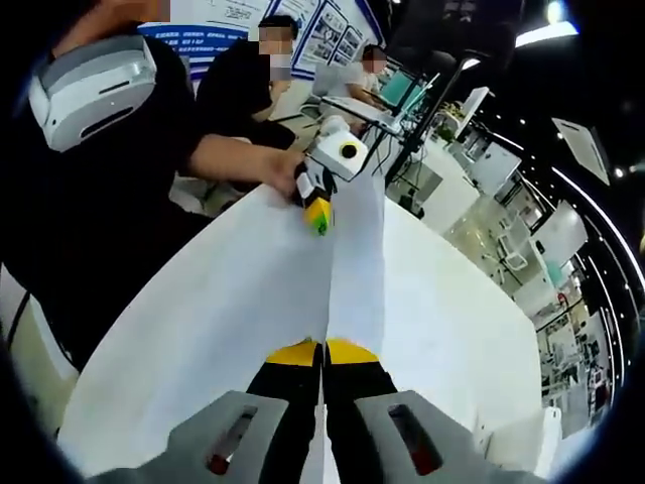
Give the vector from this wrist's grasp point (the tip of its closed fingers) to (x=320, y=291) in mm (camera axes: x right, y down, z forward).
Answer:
(-12, 7, 153)

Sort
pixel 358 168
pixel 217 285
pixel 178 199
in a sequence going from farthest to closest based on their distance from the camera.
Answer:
pixel 178 199 → pixel 358 168 → pixel 217 285

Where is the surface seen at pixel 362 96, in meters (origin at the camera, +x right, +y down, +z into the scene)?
(0.335, -1.226, 1.413)

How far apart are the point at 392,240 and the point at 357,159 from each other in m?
0.20

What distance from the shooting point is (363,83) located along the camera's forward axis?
1401mm

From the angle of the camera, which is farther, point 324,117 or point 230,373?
point 324,117

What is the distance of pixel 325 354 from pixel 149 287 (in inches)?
8.68

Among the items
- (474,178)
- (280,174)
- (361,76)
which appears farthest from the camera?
(474,178)

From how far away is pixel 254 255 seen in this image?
10.85 inches

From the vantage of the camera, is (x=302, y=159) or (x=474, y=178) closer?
(x=302, y=159)

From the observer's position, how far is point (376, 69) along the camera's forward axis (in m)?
1.32

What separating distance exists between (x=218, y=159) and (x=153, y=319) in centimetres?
32.2

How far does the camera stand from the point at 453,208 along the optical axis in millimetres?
1663

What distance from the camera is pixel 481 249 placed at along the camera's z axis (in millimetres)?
2632

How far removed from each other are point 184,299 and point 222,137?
1.175 ft

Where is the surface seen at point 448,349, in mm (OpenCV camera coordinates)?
(227, 186, 296)

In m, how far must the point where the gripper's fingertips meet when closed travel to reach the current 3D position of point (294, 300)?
0.14

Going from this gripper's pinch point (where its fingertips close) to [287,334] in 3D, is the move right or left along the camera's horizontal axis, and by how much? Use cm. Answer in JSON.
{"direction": "left", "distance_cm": 5.0}

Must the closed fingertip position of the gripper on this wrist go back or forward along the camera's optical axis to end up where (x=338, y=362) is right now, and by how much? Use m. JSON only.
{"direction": "back", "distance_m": 0.042}

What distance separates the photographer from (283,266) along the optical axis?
282mm

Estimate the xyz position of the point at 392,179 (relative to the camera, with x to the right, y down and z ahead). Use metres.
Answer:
(0.295, -0.272, 0.821)

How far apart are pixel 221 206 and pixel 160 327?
1.13 m

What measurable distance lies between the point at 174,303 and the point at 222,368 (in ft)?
0.29

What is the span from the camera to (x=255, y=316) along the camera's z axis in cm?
22.5

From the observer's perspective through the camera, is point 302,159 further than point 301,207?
No

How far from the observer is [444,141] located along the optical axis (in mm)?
2393

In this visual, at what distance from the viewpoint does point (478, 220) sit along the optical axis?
3.36 metres
